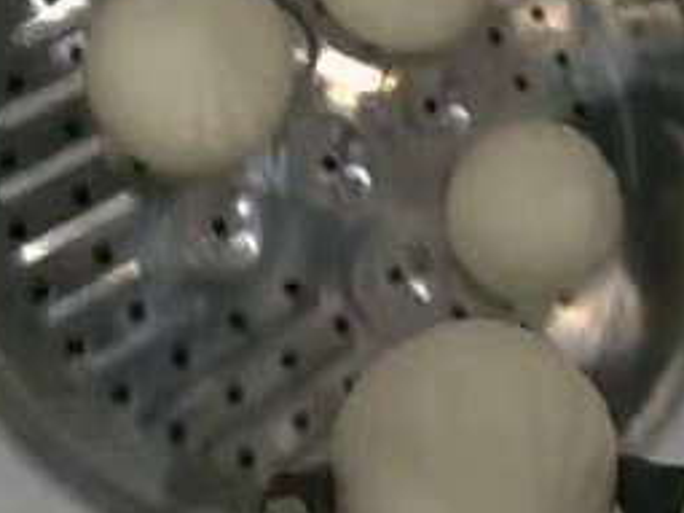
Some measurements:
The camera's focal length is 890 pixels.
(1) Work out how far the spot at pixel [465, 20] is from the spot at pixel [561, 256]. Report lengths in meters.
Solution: ~0.095m
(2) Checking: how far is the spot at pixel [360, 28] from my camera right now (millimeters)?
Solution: ~314mm
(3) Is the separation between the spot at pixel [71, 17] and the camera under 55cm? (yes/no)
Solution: yes
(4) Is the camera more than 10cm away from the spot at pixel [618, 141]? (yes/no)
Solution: yes
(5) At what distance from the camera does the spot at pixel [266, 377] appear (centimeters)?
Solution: ~34.2cm
